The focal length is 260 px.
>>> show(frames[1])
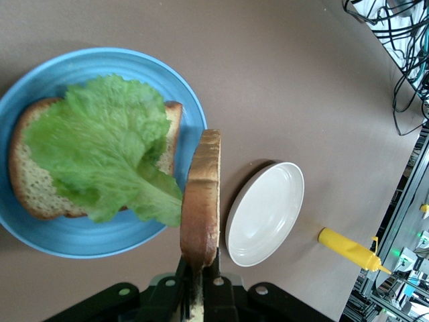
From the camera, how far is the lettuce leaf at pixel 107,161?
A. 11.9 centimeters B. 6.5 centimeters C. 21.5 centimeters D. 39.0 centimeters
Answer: C
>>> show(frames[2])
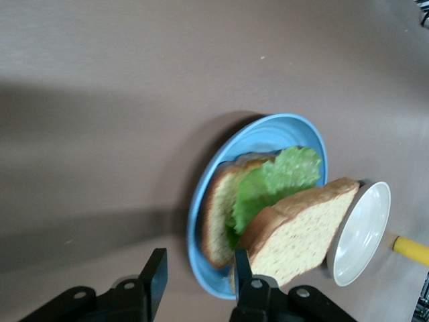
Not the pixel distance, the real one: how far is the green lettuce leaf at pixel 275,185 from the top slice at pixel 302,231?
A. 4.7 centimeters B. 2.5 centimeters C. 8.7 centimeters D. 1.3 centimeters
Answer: A
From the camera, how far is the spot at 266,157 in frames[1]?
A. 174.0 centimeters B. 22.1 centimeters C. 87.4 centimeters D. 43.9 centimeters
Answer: D
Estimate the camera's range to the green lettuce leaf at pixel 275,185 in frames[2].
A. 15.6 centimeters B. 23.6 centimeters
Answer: B
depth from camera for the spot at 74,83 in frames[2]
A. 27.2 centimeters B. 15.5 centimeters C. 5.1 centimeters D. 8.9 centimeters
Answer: B
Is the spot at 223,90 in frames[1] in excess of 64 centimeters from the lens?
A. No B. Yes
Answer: A
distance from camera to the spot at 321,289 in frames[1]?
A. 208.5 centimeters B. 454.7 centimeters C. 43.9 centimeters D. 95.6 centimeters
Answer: D
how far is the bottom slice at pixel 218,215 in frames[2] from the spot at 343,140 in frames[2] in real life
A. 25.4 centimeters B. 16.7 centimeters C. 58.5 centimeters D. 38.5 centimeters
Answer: A
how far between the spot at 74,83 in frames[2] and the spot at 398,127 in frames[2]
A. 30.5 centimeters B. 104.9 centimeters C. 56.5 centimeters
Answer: C
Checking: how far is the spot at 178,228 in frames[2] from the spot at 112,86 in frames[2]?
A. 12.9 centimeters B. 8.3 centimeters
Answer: A
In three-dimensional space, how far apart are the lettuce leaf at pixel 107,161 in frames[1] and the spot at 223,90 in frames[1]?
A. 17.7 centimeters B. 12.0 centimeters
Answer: A
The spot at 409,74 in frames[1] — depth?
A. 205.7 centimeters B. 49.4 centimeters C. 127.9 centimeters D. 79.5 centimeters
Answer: D
